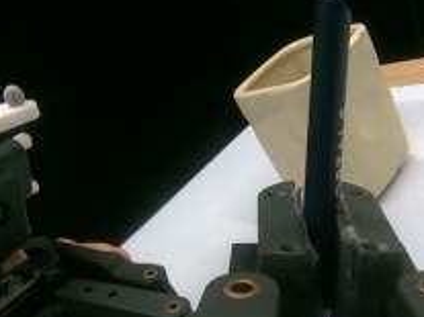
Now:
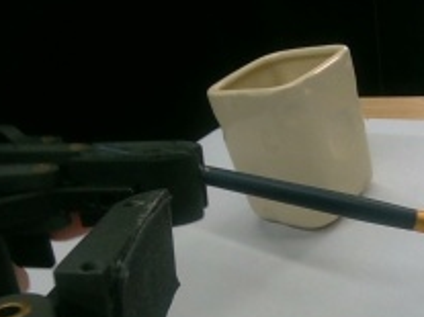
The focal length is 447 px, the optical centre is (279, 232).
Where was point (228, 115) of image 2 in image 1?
[255, 113]
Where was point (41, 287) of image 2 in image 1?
hidden
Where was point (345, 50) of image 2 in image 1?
[361, 29]
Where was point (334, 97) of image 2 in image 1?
[358, 79]
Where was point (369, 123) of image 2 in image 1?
[403, 92]
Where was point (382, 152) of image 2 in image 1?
[418, 121]
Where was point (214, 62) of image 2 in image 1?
[245, 48]
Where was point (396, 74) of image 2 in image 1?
out of view
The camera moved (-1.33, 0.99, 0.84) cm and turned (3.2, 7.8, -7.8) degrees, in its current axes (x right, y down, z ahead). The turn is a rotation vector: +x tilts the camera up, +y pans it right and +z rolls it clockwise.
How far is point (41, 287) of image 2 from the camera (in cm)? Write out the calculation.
In image 1: hidden, so can't triangulate
Estimated depth ≈ 37.2 cm
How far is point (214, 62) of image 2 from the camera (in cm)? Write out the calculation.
In image 1: (245, 48)
Lens distortion: small
Corrected for the turn = (245, 48) rotated by (-3.2, -7.8, 7.8) degrees = (208, 67)
Shift in x = 208 − 214 = -6 px, too small to triangulate
Estimated depth ≈ 117.9 cm
